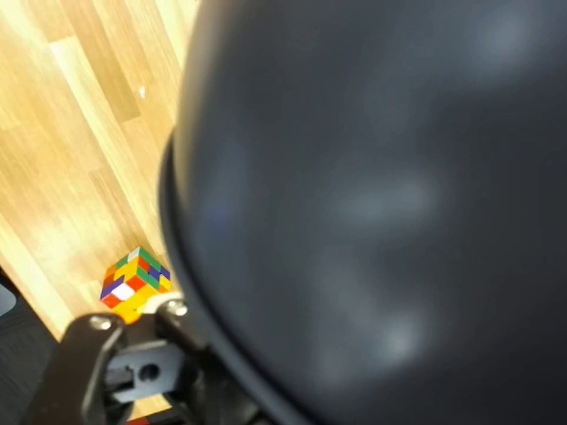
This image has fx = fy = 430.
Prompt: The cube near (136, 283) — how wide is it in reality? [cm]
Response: 7.5cm

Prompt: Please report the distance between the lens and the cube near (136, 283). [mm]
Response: 485mm

